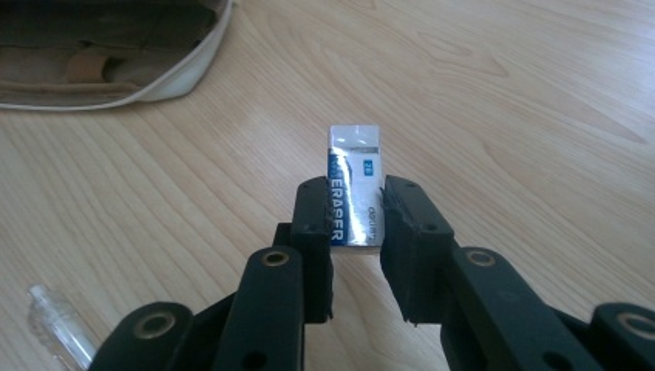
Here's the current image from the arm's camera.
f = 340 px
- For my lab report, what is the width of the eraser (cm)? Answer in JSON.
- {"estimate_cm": 1.5}
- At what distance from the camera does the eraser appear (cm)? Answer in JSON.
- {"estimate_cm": 9.6}
